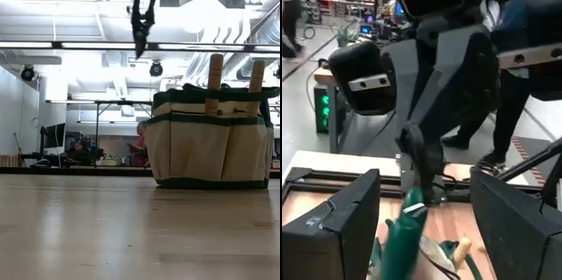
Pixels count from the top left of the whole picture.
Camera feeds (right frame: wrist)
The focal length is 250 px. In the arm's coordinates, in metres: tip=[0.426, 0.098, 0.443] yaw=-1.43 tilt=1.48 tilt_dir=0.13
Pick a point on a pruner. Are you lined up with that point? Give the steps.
Pruner: pixel (409, 222)
Where the gripper would land if lowered straight down: (422, 218)
Gap right in the picture ≈ -0.006 m
Gap up in the picture ≈ -0.002 m
Picture right, in the arm's axes = (cos(yaw), sin(yaw)) = (cos(-1.43), sin(-1.43)) = (0.140, -0.990)
Picture up, in the arm's axes = (-sin(yaw), cos(yaw)) = (0.990, 0.140)
Move = gap right · picture right + gap up · picture up = -0.006 · (0.140, -0.990) + (-0.002) · (0.990, 0.140) = (-0.003, 0.006) m
Goal = tip + move = (0.426, 0.098) + (-0.003, 0.006) = (0.423, 0.104) m
Distance to move = √((-0.003)² + 0.006²) = 0.007 m
Lined up (within 0.02 m)? 0.007 < 0.02, so yes
